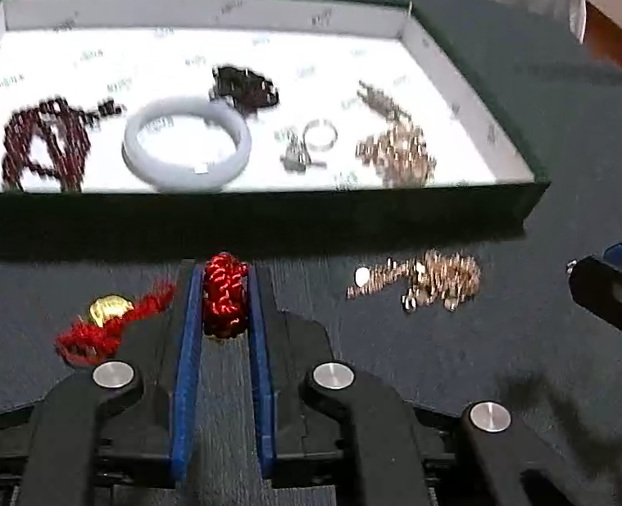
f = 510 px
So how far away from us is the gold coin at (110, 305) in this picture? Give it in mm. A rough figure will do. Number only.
189

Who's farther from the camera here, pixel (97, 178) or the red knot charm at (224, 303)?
pixel (97, 178)

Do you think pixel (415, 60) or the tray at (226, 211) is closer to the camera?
tray at (226, 211)

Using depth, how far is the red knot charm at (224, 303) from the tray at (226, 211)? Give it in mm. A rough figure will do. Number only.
100

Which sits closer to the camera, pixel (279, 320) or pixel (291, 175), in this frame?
pixel (279, 320)

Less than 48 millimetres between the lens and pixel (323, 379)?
No.

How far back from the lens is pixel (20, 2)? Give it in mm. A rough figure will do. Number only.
283

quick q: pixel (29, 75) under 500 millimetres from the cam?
Yes.

